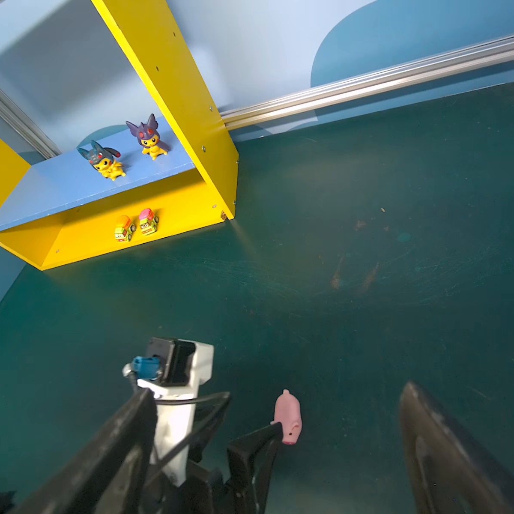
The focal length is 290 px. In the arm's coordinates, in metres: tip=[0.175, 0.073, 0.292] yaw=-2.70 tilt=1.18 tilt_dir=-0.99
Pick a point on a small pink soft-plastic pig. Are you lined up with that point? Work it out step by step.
Small pink soft-plastic pig: at (286, 409)
Where the gripper would land if lowered straight down: (357, 470)
Gap right in the picture ≈ -0.070 m
Gap up in the picture ≈ 0.054 m
Picture right, in the arm's axes = (cos(yaw), sin(yaw)) = (cos(-2.70), sin(-2.70)) = (-0.904, -0.427)
Picture up, in the arm's axes = (-sin(yaw), cos(yaw)) = (0.427, -0.904)
Move = gap right * picture right + gap up * picture up = -0.070 * (-0.904, -0.427) + 0.054 * (0.427, -0.904) = (0.086, -0.019) m
Target = tip + move = (0.175, 0.073) + (0.086, -0.019) = (0.261, 0.054) m
Distance to move = sqrt(0.086^2 + (-0.019)^2) = 0.088 m
Lined up (within 0.02 m)? 0.088 >= 0.02, so no
